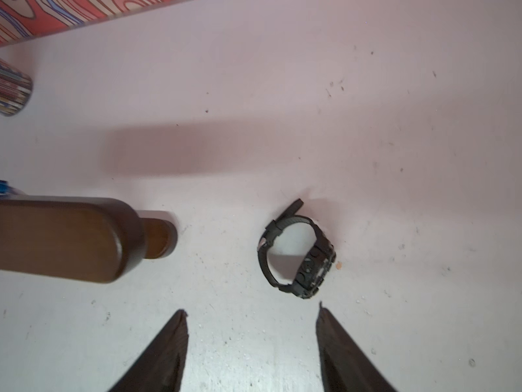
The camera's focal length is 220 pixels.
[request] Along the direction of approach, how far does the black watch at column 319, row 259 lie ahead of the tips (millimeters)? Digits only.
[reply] 87
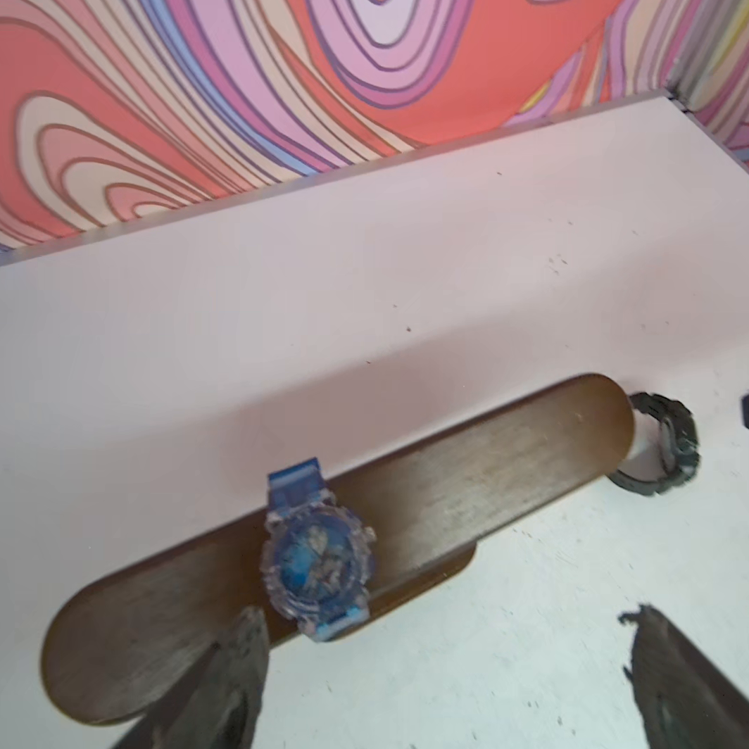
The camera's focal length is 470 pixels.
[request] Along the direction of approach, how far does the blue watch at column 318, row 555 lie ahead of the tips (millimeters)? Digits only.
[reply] 59
